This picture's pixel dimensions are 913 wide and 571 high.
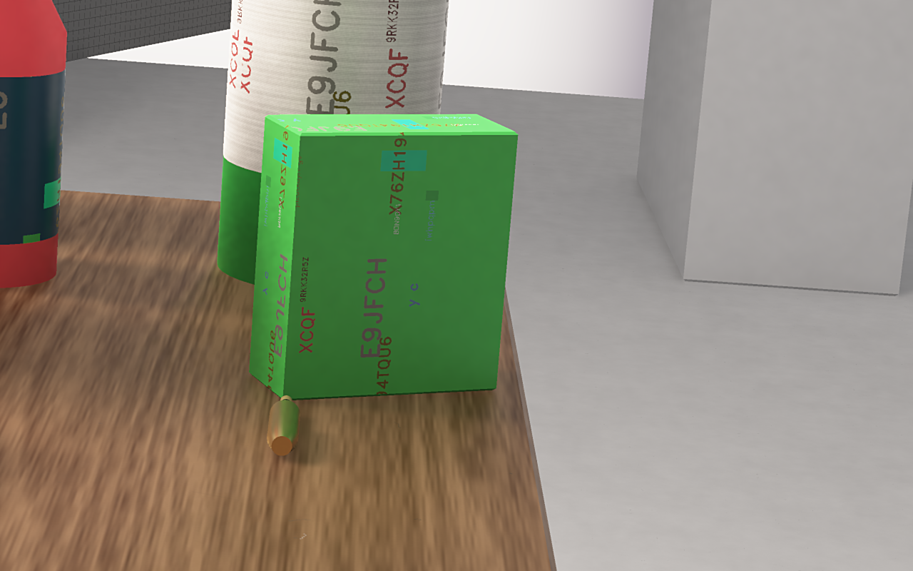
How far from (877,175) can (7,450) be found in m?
3.088

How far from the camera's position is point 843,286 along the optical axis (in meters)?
3.754

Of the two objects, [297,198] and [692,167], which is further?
[692,167]

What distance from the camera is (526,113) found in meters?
4.992

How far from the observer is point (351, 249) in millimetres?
782

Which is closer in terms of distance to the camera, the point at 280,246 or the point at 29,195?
the point at 280,246

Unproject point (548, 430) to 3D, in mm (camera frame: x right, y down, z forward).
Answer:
(104, 163, 2981)

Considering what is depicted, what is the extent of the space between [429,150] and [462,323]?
0.185 ft

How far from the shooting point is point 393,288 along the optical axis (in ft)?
2.596

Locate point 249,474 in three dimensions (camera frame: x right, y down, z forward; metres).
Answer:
(-0.056, 0.051, 0.716)

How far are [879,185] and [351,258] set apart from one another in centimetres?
300.6

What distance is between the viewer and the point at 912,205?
173.92 inches

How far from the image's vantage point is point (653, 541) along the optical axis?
103.72 inches

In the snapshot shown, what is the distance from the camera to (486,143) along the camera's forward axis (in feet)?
2.599

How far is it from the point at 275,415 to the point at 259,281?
0.069 m

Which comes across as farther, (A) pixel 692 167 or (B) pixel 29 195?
(A) pixel 692 167

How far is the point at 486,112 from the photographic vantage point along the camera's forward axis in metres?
4.973
